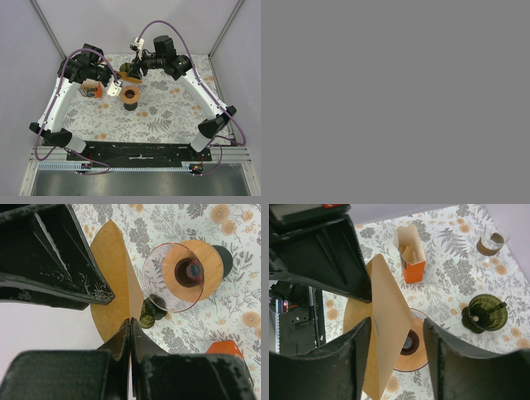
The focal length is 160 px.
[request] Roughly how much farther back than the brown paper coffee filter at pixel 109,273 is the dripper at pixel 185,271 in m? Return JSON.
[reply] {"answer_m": 0.183}
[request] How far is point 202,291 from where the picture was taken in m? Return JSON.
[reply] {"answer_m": 0.300}
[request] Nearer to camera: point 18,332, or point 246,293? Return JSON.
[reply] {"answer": "point 246,293"}
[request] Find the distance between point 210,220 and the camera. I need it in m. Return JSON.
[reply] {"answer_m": 0.385}
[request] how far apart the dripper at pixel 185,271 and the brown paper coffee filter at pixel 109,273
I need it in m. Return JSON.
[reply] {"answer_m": 0.229}
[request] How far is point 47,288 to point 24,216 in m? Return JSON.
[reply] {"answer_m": 0.042}
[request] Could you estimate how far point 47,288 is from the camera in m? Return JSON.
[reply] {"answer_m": 0.102}
